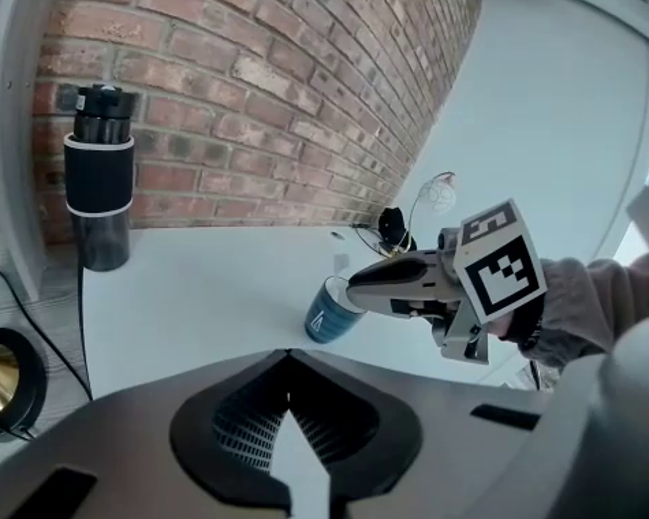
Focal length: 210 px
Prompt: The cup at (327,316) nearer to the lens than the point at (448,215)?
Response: Yes

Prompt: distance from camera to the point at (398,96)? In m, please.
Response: Depth: 0.619 meters.

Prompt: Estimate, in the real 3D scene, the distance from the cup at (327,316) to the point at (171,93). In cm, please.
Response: About 42.9 centimeters.

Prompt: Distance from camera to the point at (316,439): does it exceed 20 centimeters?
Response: No

